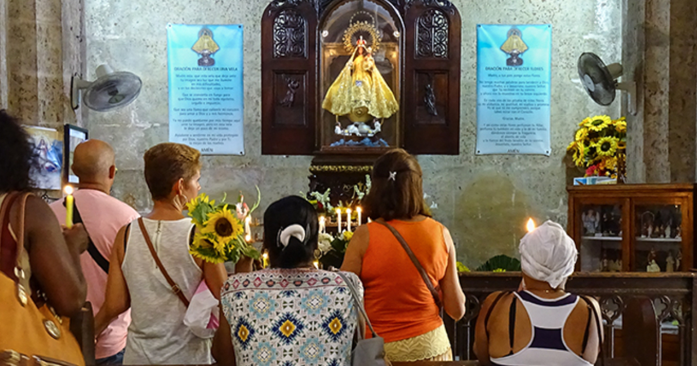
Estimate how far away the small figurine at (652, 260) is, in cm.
586.3
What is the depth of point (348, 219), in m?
4.203
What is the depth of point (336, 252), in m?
3.801
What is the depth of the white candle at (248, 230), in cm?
339.8
